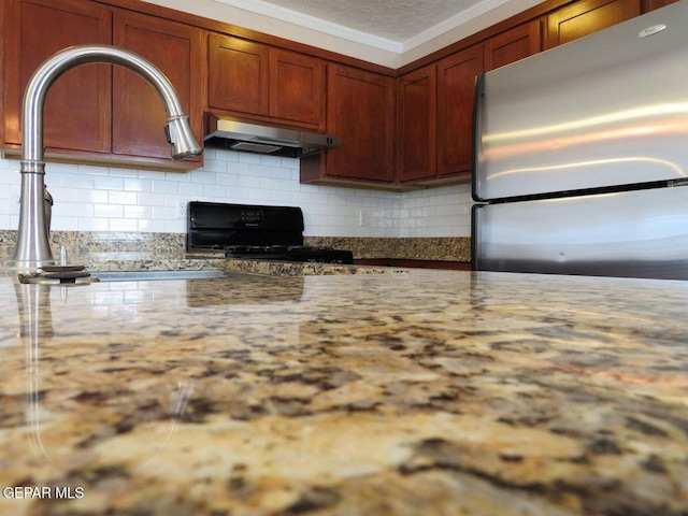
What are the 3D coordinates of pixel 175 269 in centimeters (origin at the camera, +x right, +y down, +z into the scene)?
(-56, 4, 169)

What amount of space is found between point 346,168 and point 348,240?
2.07ft

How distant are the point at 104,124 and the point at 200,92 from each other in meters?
0.55

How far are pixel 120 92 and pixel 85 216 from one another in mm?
722

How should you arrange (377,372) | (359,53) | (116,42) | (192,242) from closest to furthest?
(377,372) → (116,42) → (192,242) → (359,53)

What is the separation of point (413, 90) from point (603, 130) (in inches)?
65.7

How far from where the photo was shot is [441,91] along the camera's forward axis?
3307 millimetres

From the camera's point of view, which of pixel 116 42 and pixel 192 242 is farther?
pixel 192 242

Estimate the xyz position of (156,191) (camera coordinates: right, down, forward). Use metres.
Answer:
(-1.13, -0.40, 3.06)

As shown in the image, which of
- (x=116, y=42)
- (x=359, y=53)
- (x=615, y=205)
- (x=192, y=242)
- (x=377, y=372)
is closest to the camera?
(x=377, y=372)

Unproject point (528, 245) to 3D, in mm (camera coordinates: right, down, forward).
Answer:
(867, -58, 2385)

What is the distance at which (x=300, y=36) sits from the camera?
11.3 feet

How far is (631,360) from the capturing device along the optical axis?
262 millimetres

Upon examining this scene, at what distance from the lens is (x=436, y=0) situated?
314cm

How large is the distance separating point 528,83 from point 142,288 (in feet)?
7.34

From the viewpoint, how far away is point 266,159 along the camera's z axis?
3.46m

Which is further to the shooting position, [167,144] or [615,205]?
[167,144]

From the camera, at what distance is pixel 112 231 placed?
2928 mm

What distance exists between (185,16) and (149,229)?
1224 millimetres

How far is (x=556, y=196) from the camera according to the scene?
229 centimetres

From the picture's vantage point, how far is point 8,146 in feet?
7.92

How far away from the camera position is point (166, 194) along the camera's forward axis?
3.09m
